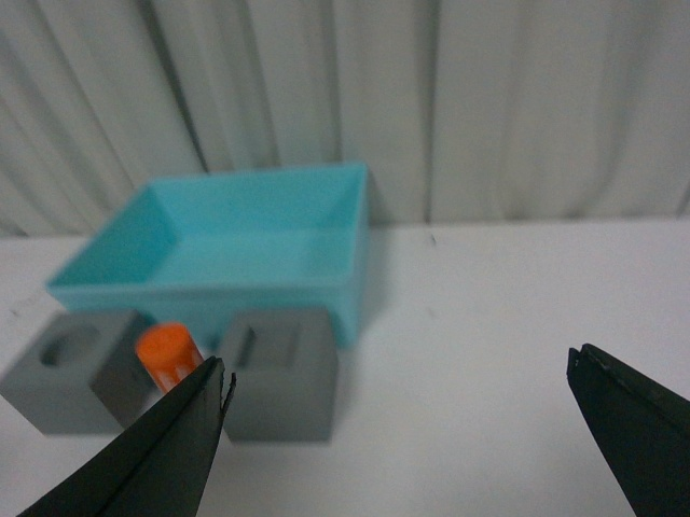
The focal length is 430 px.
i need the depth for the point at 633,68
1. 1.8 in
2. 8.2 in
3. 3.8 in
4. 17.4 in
4.

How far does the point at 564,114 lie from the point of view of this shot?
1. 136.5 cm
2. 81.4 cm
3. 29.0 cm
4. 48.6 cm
4.

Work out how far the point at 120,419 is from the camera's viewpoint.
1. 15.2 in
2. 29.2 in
1.

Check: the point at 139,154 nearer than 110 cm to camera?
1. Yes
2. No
1.

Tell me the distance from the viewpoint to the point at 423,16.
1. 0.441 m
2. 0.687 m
1.

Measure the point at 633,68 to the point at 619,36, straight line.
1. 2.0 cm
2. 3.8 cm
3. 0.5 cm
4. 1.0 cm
2.

